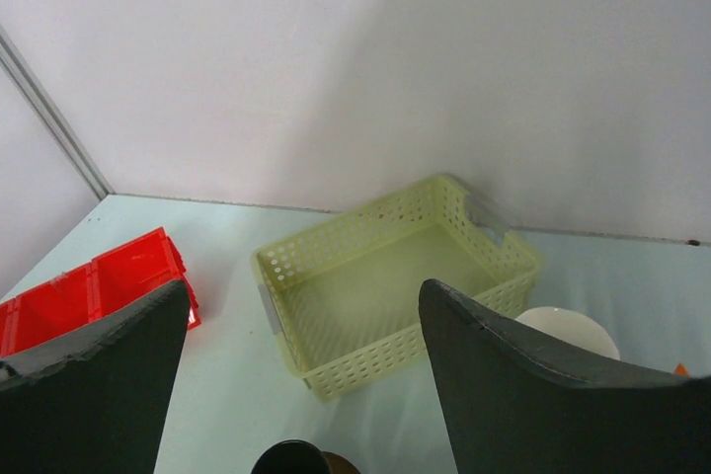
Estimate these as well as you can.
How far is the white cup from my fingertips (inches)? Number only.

12.6

